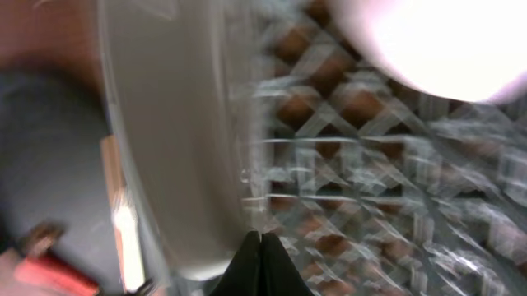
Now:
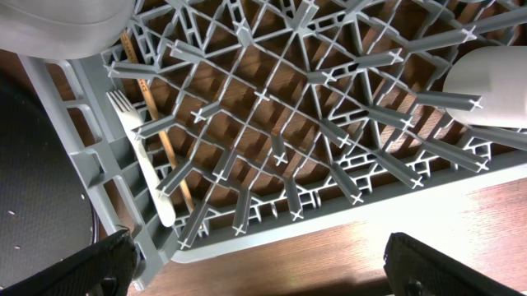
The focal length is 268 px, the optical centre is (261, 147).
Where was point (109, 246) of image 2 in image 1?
on the gripper
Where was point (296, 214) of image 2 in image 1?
out of view
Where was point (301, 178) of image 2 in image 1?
out of view
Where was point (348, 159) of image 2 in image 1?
out of view
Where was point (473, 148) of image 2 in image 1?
out of view
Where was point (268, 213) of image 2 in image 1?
out of view
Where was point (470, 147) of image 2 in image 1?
out of view
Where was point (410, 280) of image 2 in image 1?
on the gripper
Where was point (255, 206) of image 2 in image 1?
out of view
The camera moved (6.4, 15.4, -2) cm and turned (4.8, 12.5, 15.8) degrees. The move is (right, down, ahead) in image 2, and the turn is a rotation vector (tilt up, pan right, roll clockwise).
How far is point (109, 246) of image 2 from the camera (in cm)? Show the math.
Match in image 1: it moves with the camera, so can't triangulate
Depth by eye ≈ 7.9 cm
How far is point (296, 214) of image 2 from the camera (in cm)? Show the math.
Match in image 1: out of view, so can't triangulate
Depth by eye ≈ 23.4 cm
